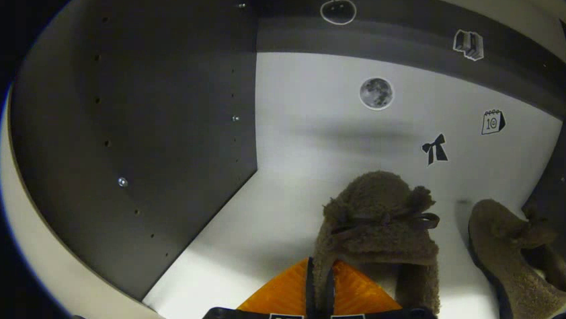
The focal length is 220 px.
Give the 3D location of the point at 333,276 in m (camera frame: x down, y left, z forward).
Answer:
(0.076, -0.026, 0.104)

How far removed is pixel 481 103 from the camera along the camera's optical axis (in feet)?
0.57

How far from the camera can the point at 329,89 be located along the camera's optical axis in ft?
0.80

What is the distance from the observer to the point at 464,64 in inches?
6.41

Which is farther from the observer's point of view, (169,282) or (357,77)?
(357,77)

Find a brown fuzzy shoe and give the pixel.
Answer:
(381, 223)

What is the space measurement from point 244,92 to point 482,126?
31.9 centimetres

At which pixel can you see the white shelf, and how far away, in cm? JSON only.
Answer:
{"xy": [233, 243], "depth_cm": 19.5}

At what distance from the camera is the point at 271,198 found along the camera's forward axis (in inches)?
10.57

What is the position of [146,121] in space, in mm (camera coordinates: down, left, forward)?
(-31, 102, 133)

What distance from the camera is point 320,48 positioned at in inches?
8.83

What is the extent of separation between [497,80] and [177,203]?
0.40 meters

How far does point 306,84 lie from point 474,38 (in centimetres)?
23.2

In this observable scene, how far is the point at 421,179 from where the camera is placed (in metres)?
0.25

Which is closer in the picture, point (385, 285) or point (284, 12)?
point (385, 285)

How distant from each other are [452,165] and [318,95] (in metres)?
0.21

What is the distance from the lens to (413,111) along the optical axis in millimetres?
218

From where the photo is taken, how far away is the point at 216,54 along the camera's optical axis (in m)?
0.19

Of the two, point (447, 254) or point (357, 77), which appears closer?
point (447, 254)
